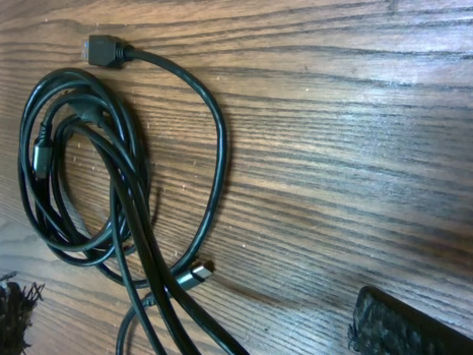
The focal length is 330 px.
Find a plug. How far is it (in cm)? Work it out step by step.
Location: (105, 49)
Endpoints: (105, 66), (108, 36)
Size in pixels = sqrt((108 - 105)**2 + (66 - 36)**2) = 30 px
Real size ~ 1.6 cm
Depth = focal length * real size / size in pixels = 330 * 1.6 / 30 = 17.6 cm
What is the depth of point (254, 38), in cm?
13.6
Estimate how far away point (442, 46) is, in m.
0.101
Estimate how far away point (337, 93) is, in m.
0.120
